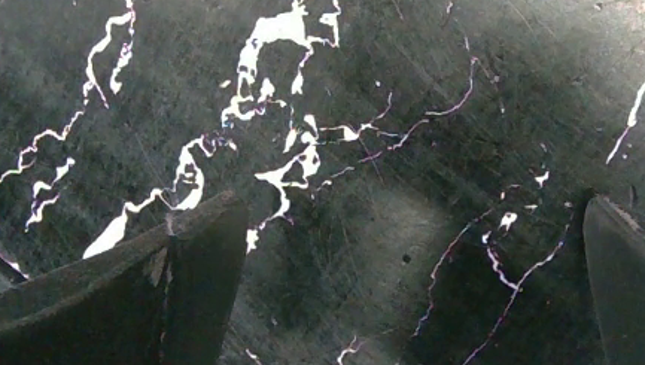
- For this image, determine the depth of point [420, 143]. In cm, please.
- 16 cm.
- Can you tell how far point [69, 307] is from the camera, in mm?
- 90 mm.
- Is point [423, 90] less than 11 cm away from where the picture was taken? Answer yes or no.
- No.
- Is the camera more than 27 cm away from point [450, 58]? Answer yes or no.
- No.
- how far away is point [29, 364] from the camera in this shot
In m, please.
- 0.08 m.
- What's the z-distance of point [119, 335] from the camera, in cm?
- 10 cm.
